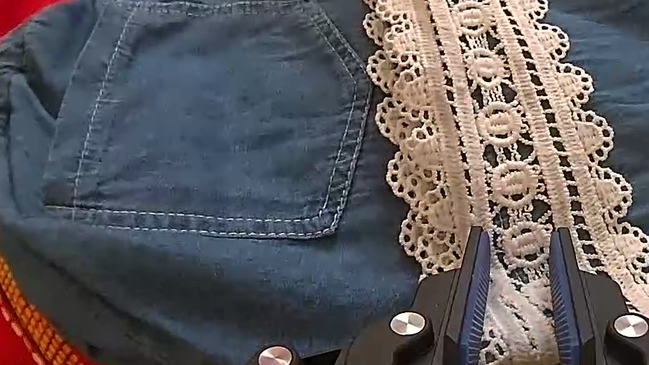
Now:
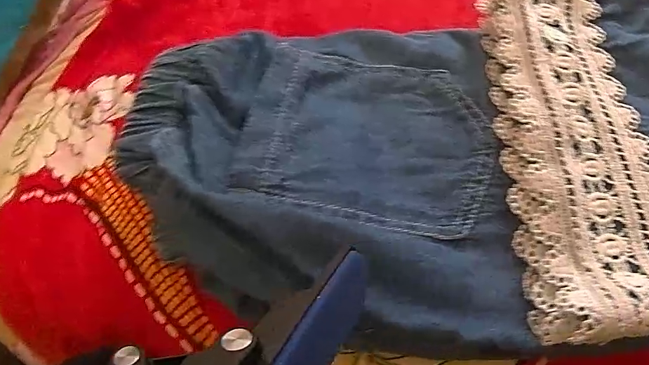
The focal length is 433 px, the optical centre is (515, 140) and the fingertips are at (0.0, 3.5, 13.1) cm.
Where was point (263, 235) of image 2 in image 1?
[77, 269]
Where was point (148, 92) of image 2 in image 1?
out of view
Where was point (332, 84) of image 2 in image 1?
[170, 38]
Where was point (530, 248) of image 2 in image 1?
[421, 246]
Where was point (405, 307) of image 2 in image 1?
[257, 343]
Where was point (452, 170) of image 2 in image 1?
[316, 133]
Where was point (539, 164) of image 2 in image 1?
[425, 127]
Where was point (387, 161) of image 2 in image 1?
[234, 132]
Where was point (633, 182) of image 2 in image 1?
[562, 140]
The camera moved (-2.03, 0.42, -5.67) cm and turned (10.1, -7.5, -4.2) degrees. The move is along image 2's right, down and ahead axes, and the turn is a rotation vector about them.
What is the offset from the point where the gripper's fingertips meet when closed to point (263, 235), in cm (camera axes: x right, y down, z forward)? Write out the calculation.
Match in image 1: (77, 269)
Lens distortion: too large to triangulate
Depth by eye ≈ 12.8 cm
Right of the camera ≈ -8.6 cm
Down from the camera ≈ 3.2 cm
Offset = (right, down, depth) - fingertips = (-8.6, 3.2, 12.8) - (0.0, 3.5, 13.1) = (-8.6, -0.3, -0.3) cm
Would the fingertips close on that exact spot? no
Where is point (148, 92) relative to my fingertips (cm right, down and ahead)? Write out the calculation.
Match in image 1: out of view, so can't triangulate
Depth by eye ≈ 14.9 cm
Right of the camera ≈ -17.4 cm
Down from the camera ≈ -2.3 cm
Offset = (right, down, depth) - fingertips = (-17.4, -2.3, 14.9) - (0.0, 3.5, 13.1) = (-17.4, -5.8, 1.8) cm
Would the fingertips close on that exact spot? no
